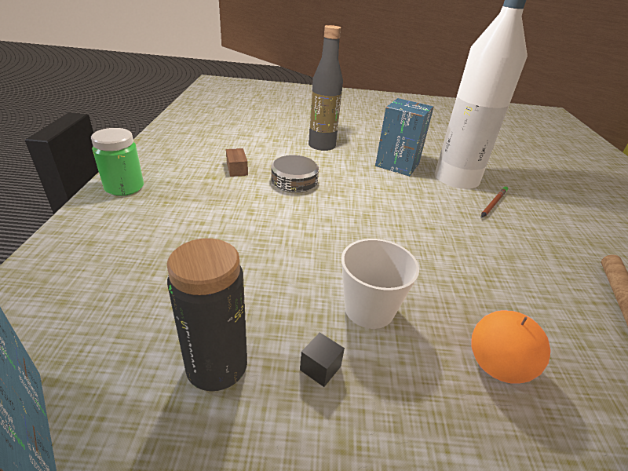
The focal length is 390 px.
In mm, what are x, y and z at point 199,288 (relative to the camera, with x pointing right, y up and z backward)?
(-86, -40, -295)

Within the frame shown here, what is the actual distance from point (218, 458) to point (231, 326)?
0.365 ft

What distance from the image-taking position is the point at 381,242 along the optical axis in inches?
18.41

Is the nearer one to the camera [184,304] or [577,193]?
[184,304]

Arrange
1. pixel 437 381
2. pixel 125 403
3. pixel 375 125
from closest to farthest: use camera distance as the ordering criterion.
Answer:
pixel 125 403 < pixel 437 381 < pixel 375 125

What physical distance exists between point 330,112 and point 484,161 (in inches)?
12.10

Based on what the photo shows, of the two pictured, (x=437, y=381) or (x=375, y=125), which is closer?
(x=437, y=381)

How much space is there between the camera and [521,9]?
0.59m

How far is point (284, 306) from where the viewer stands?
0.47 m

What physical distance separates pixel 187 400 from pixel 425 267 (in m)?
0.35

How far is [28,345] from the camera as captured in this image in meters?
0.41

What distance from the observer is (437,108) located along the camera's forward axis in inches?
43.83

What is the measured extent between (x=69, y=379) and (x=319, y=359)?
0.793 ft

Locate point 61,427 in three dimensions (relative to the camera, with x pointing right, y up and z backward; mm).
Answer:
(-220, -168, -343)

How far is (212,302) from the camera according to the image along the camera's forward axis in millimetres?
304

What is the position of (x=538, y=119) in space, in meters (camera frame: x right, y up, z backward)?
(0.631, 0.325, -1.101)

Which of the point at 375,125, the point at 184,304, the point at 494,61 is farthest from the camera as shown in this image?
the point at 375,125

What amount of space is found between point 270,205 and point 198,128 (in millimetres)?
353

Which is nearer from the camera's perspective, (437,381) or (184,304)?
(184,304)

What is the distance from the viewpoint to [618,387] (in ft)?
1.37

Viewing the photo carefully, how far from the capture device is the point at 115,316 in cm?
44.3

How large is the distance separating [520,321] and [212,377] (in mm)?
303

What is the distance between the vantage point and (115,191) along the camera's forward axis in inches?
24.72
